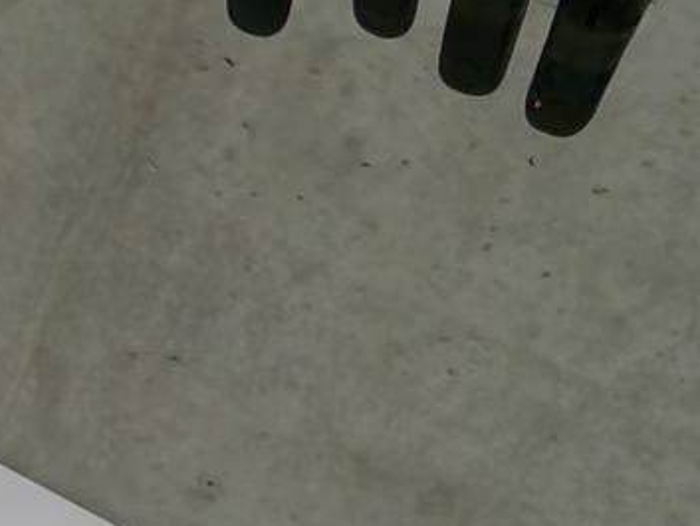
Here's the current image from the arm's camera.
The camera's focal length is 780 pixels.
(1) What's the camera depth reading for the spot at pixel <643, 451>? (in inches) Tell me briefly.
Solution: Roughly 26.3 inches.
(2) What's the camera depth reading for the spot at pixel <671, 439>? (in inches) Tell me briefly.
Solution: Roughly 26.2 inches.
(3) What's the camera depth reading for the spot at pixel <141, 157>? (in inches) Tell me briefly.
Solution: Roughly 27.0 inches.
